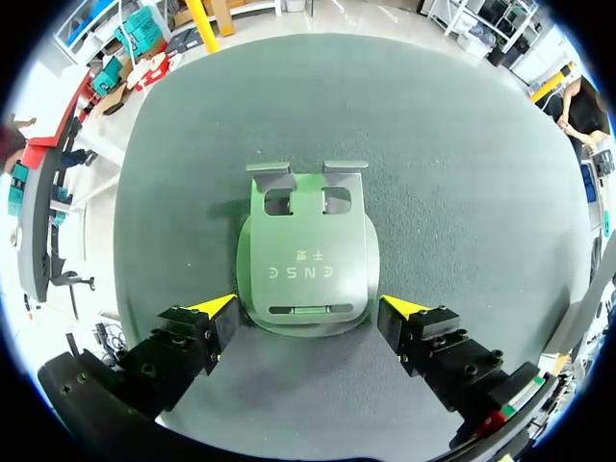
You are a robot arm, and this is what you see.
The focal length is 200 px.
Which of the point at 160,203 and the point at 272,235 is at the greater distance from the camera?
point at 160,203
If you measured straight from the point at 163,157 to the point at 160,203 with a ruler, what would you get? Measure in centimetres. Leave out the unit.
3.9
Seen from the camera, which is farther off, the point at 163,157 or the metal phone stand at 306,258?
point at 163,157
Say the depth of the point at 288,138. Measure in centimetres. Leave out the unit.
12.7
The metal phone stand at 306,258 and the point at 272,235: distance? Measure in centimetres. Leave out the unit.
2.0
